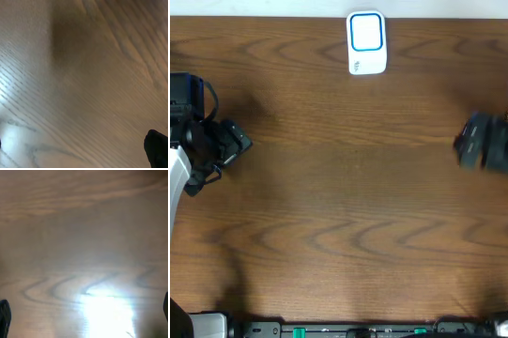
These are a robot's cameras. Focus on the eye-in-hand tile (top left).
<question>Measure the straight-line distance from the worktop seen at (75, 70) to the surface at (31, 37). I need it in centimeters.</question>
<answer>7.9 cm</answer>
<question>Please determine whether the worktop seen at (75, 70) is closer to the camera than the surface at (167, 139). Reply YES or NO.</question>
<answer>NO</answer>
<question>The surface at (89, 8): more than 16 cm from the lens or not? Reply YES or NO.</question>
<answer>YES</answer>
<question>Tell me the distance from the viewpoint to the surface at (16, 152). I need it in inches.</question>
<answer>9.5 in</answer>
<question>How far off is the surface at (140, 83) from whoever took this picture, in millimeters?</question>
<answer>264 mm</answer>
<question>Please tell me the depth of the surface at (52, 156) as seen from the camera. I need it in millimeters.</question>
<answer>259 mm</answer>
